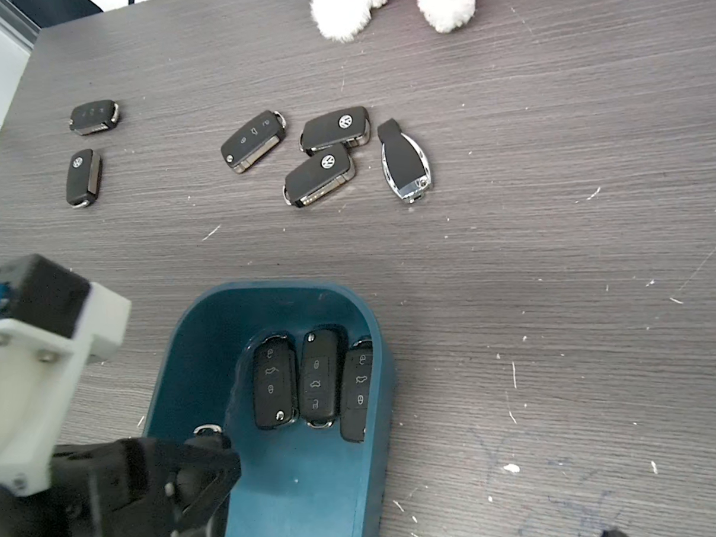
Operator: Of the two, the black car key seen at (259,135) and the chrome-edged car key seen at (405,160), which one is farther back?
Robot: The black car key.
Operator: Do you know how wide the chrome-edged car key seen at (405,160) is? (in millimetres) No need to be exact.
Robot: About 35 millimeters.
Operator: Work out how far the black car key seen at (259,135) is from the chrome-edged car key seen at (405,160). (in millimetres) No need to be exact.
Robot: About 162 millimeters.
